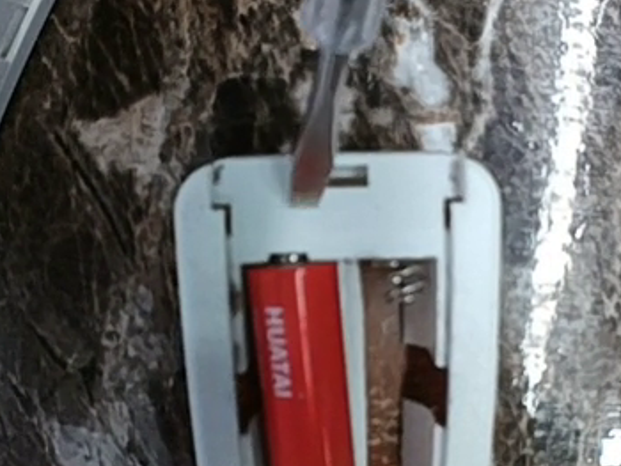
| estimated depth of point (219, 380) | 66 millimetres |
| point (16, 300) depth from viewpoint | 90 millimetres |
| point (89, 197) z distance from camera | 86 millimetres |
